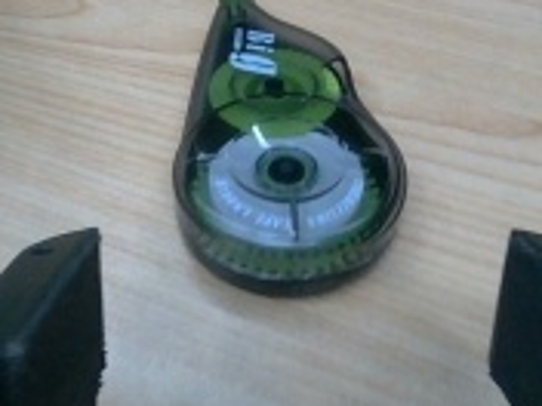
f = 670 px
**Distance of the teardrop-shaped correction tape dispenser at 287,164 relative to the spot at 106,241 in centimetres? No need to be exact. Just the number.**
4

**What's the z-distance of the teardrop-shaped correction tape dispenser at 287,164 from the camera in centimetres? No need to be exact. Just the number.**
14

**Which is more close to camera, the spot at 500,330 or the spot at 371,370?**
spot at 500,330

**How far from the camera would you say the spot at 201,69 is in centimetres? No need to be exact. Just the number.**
17

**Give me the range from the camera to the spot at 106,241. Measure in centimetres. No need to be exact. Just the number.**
15

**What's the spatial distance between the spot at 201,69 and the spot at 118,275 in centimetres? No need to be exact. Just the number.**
6

